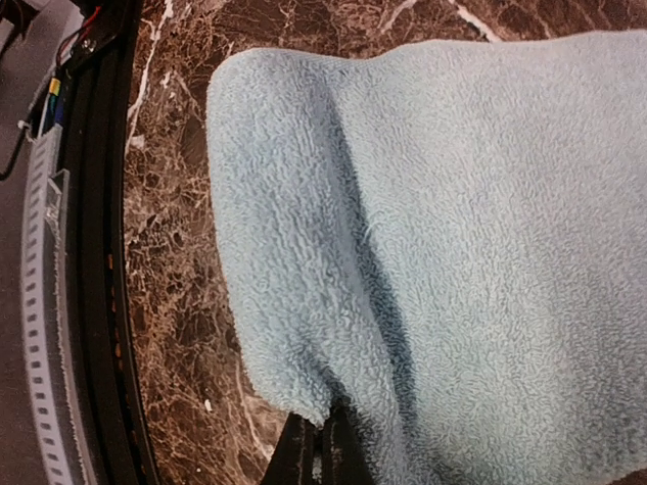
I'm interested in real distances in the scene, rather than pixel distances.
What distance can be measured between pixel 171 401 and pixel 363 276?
0.350 feet

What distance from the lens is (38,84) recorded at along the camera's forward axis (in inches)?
9.90

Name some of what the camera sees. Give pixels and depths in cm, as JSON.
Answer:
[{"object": "pale blue towel", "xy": [458, 253], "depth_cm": 10.0}]

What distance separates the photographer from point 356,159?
0.114 m

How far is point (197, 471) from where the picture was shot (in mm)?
127

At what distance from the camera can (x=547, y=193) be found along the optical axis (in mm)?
94

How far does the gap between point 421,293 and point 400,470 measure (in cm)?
5.4

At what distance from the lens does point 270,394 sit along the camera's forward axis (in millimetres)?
84

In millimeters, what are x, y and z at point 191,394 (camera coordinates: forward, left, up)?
(134, 57, -66)

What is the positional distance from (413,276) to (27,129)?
0.347m

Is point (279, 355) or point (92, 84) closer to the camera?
point (279, 355)

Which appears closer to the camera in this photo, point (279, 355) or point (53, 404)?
point (279, 355)

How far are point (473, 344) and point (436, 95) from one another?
84 millimetres

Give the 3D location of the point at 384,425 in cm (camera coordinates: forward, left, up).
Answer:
(8.6, -1.7, -5.0)

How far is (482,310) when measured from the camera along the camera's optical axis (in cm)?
9.5

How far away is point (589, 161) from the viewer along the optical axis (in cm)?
9.0

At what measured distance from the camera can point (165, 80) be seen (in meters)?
0.179

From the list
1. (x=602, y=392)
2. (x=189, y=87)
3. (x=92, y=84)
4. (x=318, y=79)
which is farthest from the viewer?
(x=92, y=84)
